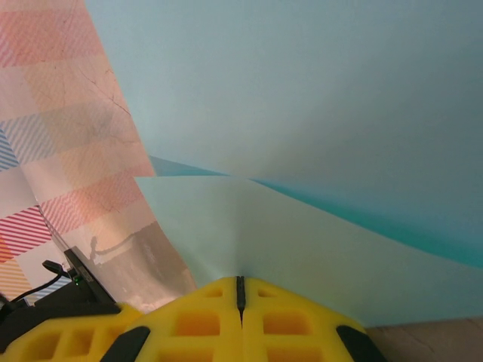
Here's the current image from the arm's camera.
To get the paper @ (230, 225) straight ahead of the gripper, up or down in its camera view?
up
